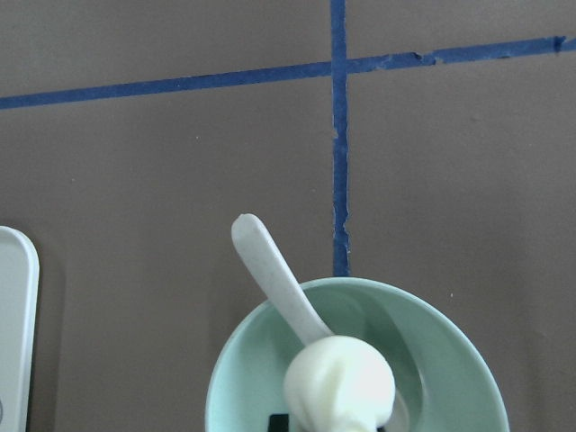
### Which is nearer in depth, pixel (x=353, y=289) or pixel (x=151, y=147)?
Pixel (x=353, y=289)

### Which is nearer in depth, pixel (x=293, y=418) or pixel (x=144, y=310)?
Pixel (x=293, y=418)

### Which is nearer in depth, pixel (x=303, y=166) or pixel (x=30, y=138)?
Pixel (x=303, y=166)

### From pixel (x=19, y=385), how far is pixel (x=151, y=147)?
19.0 centimetres

### Please tell me the depth of pixel (x=19, y=385) as seen from the camera.
28.7 centimetres

